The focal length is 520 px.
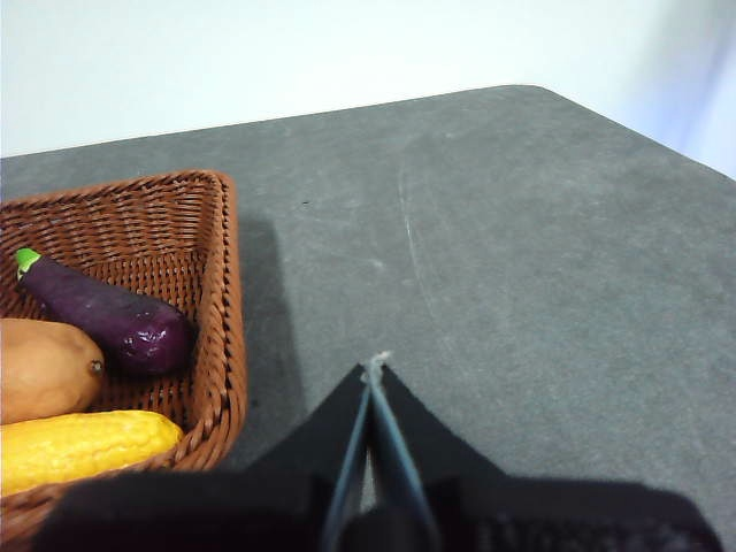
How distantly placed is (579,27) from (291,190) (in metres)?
0.497

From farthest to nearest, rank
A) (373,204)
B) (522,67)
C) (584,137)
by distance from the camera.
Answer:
(522,67)
(584,137)
(373,204)

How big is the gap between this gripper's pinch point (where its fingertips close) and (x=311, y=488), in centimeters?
7.7

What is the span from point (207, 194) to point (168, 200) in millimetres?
31

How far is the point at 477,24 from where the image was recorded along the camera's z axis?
691 mm

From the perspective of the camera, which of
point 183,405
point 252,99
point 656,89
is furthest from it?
point 656,89

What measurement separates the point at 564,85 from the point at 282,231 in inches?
21.25

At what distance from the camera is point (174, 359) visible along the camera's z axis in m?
0.272

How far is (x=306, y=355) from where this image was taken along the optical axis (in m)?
0.315

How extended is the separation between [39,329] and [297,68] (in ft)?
1.710

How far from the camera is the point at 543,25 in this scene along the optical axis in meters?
0.712

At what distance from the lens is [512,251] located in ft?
1.310

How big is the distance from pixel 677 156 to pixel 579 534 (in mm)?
565

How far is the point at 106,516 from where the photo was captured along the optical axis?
0.052 m

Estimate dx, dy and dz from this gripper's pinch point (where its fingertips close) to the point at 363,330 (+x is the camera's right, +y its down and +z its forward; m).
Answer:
(-0.008, 0.010, 0.198)

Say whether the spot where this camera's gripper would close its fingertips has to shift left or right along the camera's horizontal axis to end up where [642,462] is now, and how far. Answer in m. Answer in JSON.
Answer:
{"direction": "right", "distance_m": 0.123}

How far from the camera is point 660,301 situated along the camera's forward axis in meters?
0.337

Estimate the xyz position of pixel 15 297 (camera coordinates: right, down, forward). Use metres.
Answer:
(-0.251, 0.016, 0.361)

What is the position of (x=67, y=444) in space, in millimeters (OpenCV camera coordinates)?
(-125, 69, 210)

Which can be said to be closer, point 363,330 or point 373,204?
point 363,330

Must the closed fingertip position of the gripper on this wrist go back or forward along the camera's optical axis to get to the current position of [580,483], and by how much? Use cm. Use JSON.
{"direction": "back", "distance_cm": 7.5}

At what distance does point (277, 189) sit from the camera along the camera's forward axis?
0.520 m

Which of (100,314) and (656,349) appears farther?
(656,349)

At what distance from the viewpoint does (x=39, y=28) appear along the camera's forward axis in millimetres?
582

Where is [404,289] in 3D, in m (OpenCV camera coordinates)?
(0.019, 0.011, 0.367)

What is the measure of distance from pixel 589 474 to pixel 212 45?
0.618m

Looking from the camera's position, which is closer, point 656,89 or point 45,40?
point 45,40
